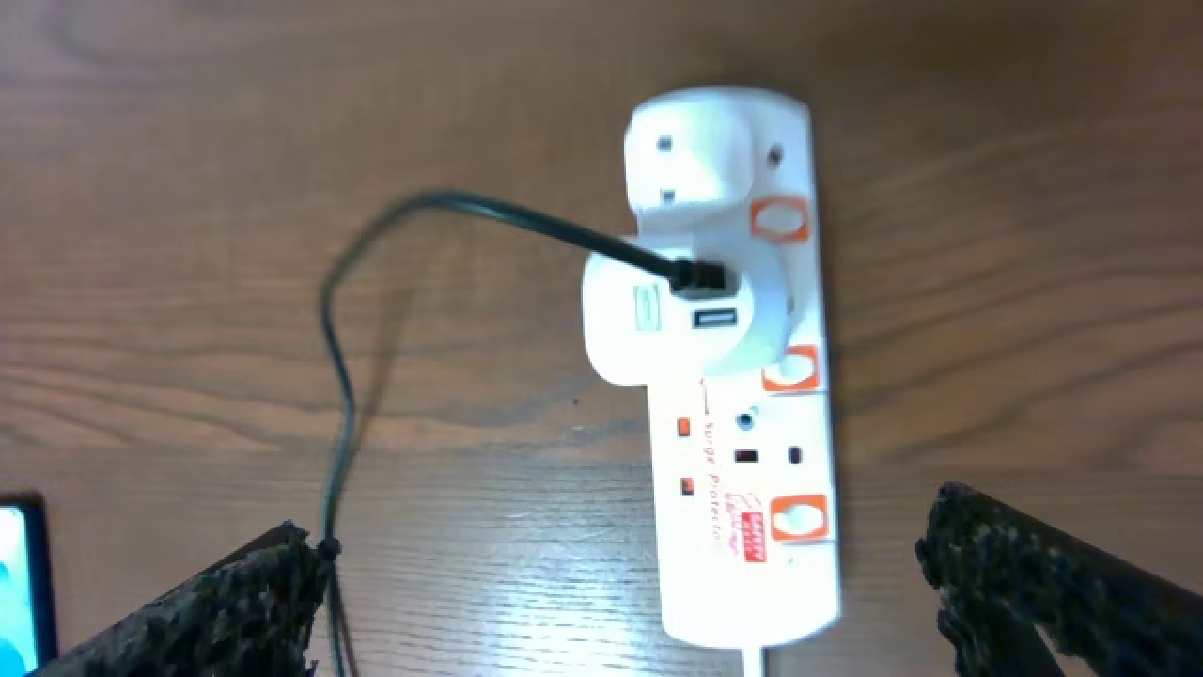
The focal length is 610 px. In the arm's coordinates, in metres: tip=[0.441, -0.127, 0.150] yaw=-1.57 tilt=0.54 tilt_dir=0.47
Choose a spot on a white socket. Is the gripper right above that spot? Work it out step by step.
White socket: pixel (741, 433)
Spot straight below the gripper: (693, 445)
Error right in the image: about 0.018 m
Error up in the image: about 0.005 m
Image right, in the arm's axes = (cos(yaw), sin(yaw)) = (cos(-1.57), sin(-1.57)) = (0.001, -1.000)
Image up, in the arm's axes = (-sin(yaw), cos(yaw)) = (1.000, 0.001)
Move = error right * image right + error up * image up = 0.018 * (0.001, -1.000) + 0.005 * (1.000, 0.001) = (0.005, -0.018) m
New position = tip + move = (0.441, -0.127) + (0.005, -0.018) = (0.446, -0.145) m
Distance to move = sqrt(0.005^2 + (-0.018)^2) = 0.019 m
Lined up (within 0.02 m)? 0.019 < 0.02, so yes
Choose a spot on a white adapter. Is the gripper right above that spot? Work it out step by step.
White adapter: pixel (687, 309)
Spot straight below the gripper: (693, 445)
Error right in the image: about 0.002 m
Error up in the image: about 0.048 m
Image right, in the arm's axes = (cos(yaw), sin(yaw)) = (cos(-1.57), sin(-1.57)) = (0.001, -1.000)
Image up, in the arm's axes = (-sin(yaw), cos(yaw)) = (1.000, 0.001)
Move = error right * image right + error up * image up = 0.002 * (0.001, -1.000) + 0.048 * (1.000, 0.001) = (0.048, -0.002) m
New position = tip + move = (0.441, -0.127) + (0.048, -0.002) = (0.489, -0.129) m
Distance to move = sqrt(0.048^2 + (-0.002)^2) = 0.048 m
Lined up (within 0.02 m)? 0.048 >= 0.02, so no
